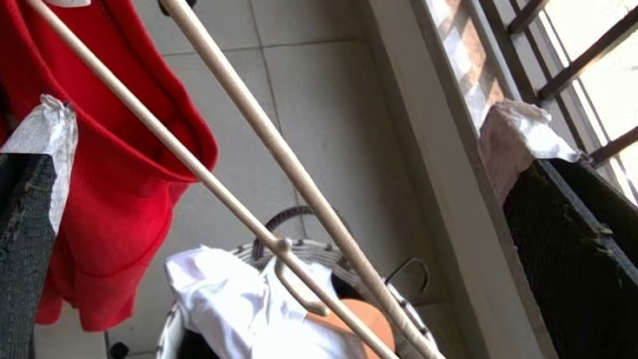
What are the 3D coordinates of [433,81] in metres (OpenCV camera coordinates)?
(0.207, -0.183, 1.064)

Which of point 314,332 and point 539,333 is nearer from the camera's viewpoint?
point 314,332

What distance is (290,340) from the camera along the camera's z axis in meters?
0.692

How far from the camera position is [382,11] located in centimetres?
122.1

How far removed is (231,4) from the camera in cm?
129.1

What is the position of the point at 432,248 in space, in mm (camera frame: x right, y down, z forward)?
(220, 133, 1170)

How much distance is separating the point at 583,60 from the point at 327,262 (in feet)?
1.554

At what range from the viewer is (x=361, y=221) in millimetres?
1161

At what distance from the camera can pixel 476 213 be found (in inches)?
39.36

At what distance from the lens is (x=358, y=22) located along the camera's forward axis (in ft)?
4.454

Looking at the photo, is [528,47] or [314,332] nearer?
[314,332]

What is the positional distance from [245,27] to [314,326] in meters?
0.791

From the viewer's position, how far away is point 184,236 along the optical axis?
3.448ft

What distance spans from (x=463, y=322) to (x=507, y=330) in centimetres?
13.6

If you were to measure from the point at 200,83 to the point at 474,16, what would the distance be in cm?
56.7

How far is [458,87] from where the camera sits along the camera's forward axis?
3.250ft

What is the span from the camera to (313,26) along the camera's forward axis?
4.348ft

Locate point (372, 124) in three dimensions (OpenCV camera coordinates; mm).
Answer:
(113, -122, 1255)

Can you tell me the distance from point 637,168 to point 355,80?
0.605 metres

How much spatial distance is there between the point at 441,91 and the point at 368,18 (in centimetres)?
34.8
